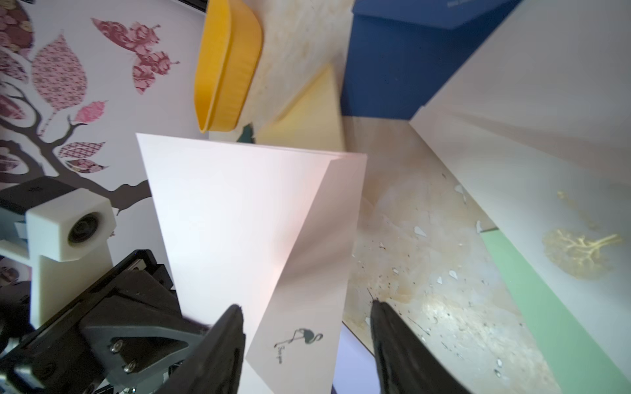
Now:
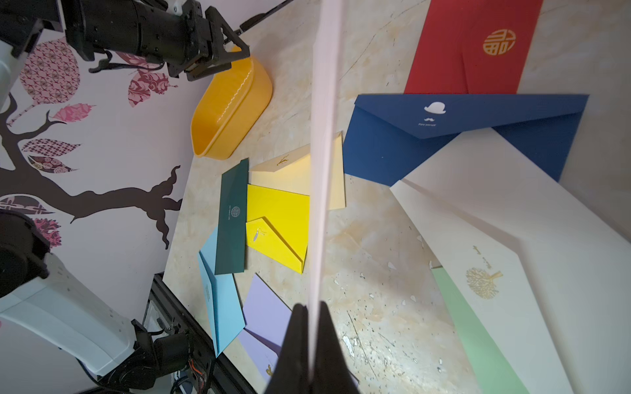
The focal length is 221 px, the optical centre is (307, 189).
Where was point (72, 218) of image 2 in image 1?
[117, 210]
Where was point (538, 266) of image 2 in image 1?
out of view
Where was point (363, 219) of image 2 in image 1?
[378, 173]
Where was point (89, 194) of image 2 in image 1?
[125, 187]
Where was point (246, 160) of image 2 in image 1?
[250, 125]
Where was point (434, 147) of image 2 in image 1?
[478, 38]
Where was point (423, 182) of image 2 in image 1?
[457, 102]
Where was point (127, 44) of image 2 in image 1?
moved
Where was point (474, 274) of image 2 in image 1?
[559, 240]
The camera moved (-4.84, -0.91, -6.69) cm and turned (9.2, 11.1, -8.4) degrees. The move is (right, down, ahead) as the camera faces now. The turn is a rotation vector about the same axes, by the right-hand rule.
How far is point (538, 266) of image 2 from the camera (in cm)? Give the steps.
In image 1: out of view, so can't triangulate
Estimated depth ≈ 18.2 cm
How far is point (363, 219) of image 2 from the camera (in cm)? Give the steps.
In image 1: (378, 173)
Lens distortion: small
Without the rotation = (378, 173) rotated by (-9.2, -11.1, 8.4) degrees = (332, 216)
Shift in x = 332 − 363 = -31 px
Pixels from centre = 332 − 307 = 25 px
Depth = (focal length × move right − pixels from centre × move ahead) ÷ shift = (221 × (-4.84) − 25 × (-6.69)) ÷ (-31) = (-1069.64 − (-167.25)) ÷ (-31) = -902.39 ÷ (-31) = 29.1 cm
